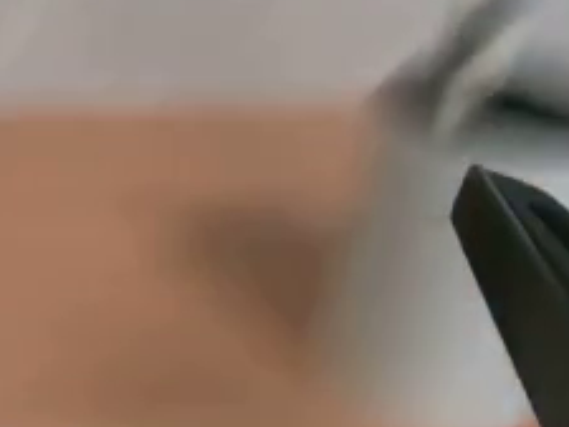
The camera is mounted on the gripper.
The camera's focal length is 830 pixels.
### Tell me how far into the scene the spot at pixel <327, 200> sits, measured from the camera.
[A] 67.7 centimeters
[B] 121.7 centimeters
[A] 67.7 centimeters

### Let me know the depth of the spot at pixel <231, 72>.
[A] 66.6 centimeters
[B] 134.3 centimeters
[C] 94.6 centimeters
[C] 94.6 centimeters

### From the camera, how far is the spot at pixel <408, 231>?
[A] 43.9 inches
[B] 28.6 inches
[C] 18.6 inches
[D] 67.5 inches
[C] 18.6 inches

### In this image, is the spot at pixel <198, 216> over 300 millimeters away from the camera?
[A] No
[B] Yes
[B] Yes

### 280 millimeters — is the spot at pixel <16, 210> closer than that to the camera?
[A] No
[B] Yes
[A] No

